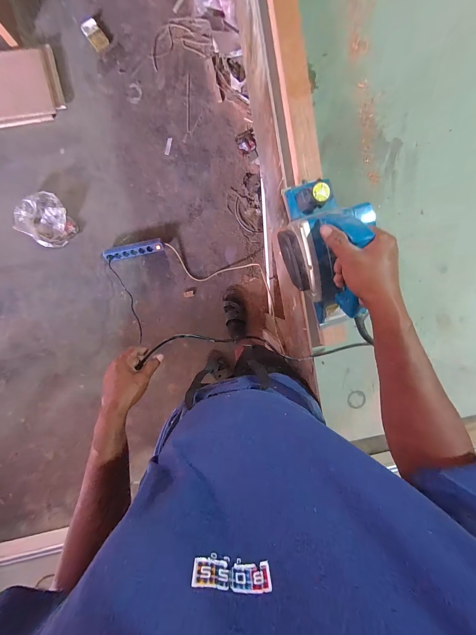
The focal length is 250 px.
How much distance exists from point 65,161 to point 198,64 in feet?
2.814

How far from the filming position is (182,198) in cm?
128.9

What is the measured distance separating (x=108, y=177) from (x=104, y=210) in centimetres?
17.2

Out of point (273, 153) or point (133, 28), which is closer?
point (273, 153)

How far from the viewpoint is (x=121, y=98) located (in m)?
1.260

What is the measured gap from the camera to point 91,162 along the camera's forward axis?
1.276 metres

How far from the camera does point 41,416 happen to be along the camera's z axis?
4.771 ft

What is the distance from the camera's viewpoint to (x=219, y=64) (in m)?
1.260

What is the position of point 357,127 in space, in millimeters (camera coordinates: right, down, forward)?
(245, -392, 506)

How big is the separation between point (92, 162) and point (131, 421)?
1.381 meters

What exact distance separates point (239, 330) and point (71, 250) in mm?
987

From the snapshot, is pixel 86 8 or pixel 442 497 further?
pixel 86 8

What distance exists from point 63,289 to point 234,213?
3.309ft

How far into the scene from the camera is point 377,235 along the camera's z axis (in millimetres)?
333

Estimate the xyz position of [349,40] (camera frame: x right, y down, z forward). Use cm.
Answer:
(22.4, -55.9, 49.4)

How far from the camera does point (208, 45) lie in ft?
4.135

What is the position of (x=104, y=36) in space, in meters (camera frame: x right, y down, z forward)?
(-0.676, -1.424, 1.246)

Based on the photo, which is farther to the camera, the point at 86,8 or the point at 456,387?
the point at 86,8

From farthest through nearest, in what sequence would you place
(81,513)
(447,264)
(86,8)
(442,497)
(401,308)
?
(86,8) > (447,264) > (81,513) > (401,308) > (442,497)

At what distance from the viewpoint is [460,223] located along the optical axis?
523 mm

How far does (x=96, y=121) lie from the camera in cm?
125.2

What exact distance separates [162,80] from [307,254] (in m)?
1.487

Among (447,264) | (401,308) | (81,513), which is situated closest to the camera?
(401,308)
